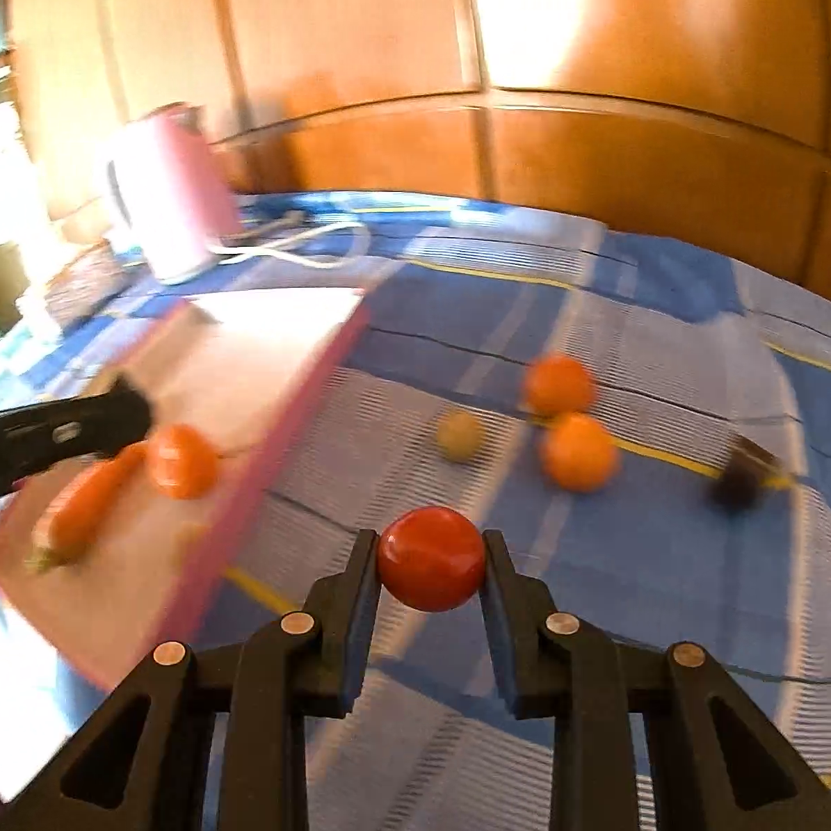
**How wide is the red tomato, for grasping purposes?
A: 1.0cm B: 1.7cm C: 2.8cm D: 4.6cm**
C

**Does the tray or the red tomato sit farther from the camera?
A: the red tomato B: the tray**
B

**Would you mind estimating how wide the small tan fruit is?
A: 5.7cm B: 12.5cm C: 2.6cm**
C

